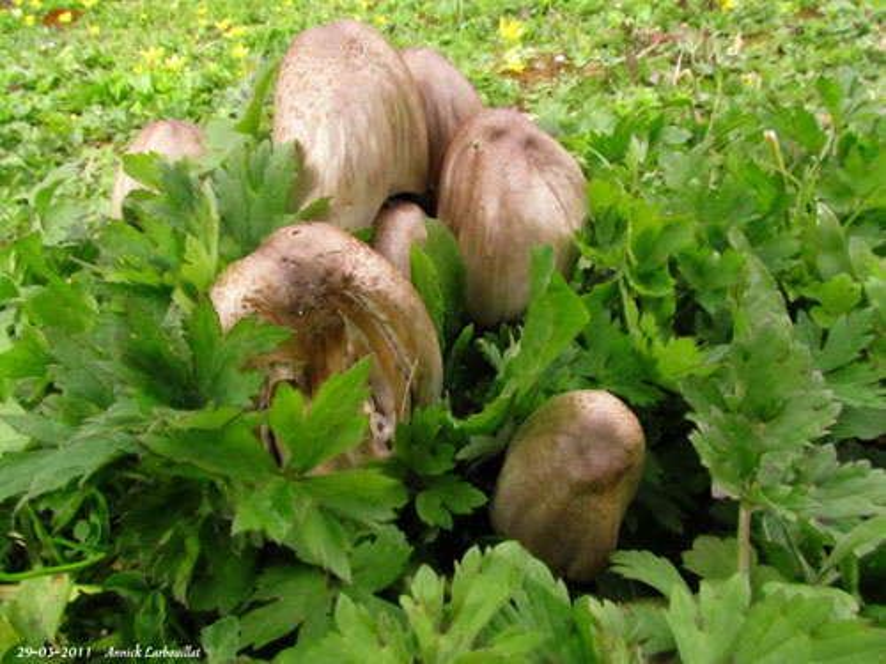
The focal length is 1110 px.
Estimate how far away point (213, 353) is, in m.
0.230
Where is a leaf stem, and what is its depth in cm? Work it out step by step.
Pixel: (745, 537)
Edges: (745, 500), (748, 578)
Size in pixels = √((748 − 745)² + (578 − 500)²) = 78 px
Physical size ≈ 1.7 cm
Distance = focal length × physical size ÷ size in pixels = 1110 × 1.7 ÷ 78 = 24.2 cm
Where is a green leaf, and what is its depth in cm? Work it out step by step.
Pixel: (536, 340)
Edges: (461, 455), (551, 248)
Size in pixels = √((551 − 461)² + (455 − 248)²) = 226 px
Physical size ≈ 5.4 cm
Distance = focal length × physical size ÷ size in pixels = 1110 × 5.4 ÷ 226 = 26.5 cm
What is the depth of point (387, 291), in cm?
25.6
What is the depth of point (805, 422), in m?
0.232
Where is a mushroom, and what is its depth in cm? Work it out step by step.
Pixel: (335, 324)
Edges: (257, 248), (427, 404)
Size in pixels = √((427 − 257)² + (404 − 248)²) = 231 px
Physical size ≈ 5.3 cm
Distance = focal length × physical size ÷ size in pixels = 1110 × 5.3 ÷ 231 = 25.5 cm
